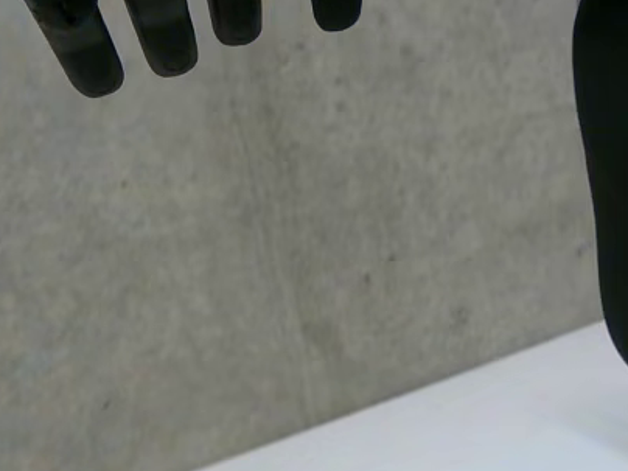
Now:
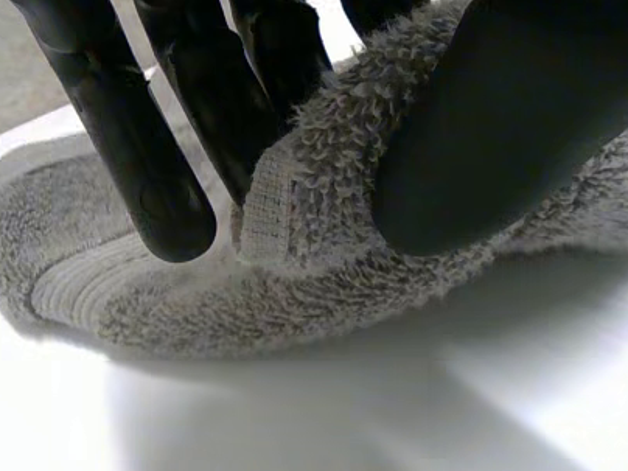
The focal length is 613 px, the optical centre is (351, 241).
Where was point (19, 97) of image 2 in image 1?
[205, 442]
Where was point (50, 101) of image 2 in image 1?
[231, 448]
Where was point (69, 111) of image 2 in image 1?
[247, 466]
